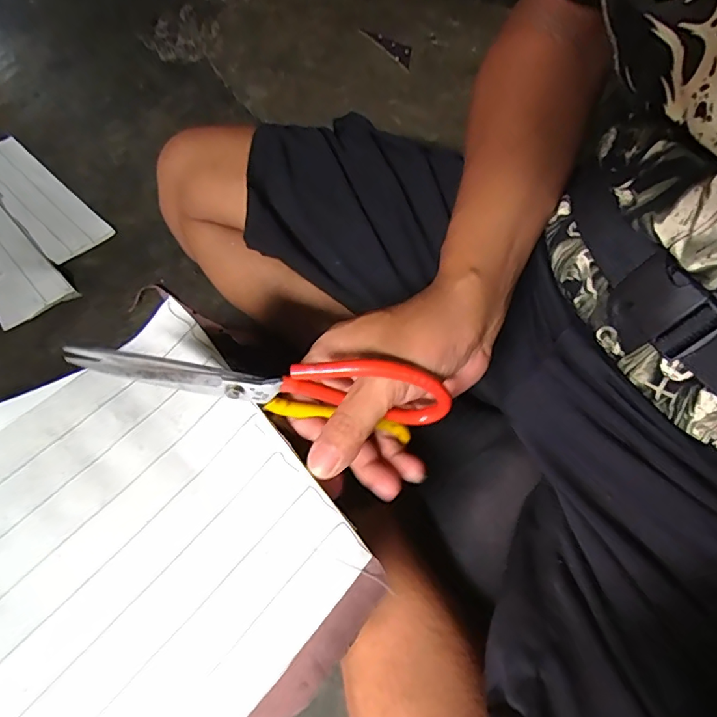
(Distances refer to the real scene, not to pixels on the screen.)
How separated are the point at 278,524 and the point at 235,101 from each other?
694 mm

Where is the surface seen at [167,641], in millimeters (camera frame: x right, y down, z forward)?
(-96, 141, 251)

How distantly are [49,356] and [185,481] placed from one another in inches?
13.33

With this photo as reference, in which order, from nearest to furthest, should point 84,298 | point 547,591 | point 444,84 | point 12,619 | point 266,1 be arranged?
point 12,619 → point 547,591 → point 84,298 → point 444,84 → point 266,1

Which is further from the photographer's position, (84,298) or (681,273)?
(84,298)

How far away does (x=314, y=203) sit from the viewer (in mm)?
424

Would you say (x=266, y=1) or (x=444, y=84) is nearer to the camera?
(x=444, y=84)

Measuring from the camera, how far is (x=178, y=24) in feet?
2.844

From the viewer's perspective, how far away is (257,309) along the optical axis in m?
0.467

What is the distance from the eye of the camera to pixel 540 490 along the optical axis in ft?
1.210

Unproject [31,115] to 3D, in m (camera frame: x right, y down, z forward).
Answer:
(-0.483, -0.359, 0.740)

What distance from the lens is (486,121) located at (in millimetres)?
343

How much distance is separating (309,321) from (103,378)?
7.28 inches

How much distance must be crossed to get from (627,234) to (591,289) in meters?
0.038

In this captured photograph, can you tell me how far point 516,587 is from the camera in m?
0.322

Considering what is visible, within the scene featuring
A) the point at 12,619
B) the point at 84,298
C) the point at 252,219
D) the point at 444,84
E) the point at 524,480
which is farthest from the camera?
the point at 444,84

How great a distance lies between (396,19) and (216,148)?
2.069 ft

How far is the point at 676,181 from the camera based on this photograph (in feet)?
0.855

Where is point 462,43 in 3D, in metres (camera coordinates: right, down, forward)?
(0.183, -0.550, 0.877)

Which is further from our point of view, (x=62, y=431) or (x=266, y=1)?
(x=266, y=1)

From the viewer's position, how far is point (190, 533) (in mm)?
275

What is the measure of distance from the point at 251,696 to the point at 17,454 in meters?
0.187

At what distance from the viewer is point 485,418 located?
0.411 meters
